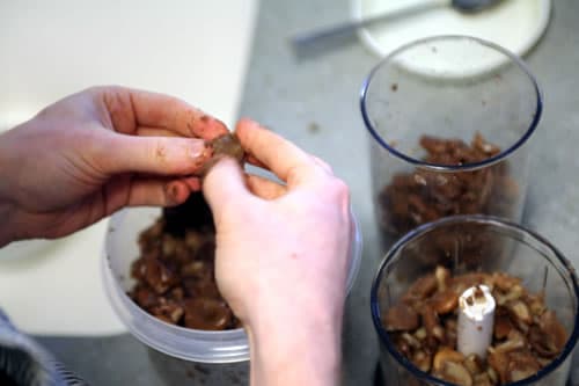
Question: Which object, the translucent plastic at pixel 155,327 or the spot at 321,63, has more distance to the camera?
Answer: the spot at 321,63

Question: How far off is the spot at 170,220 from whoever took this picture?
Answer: 74.6 cm

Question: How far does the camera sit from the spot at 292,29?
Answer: 88.2 cm

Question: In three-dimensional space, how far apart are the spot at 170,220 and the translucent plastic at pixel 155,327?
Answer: 10.1 cm

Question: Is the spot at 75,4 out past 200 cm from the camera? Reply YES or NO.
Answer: NO

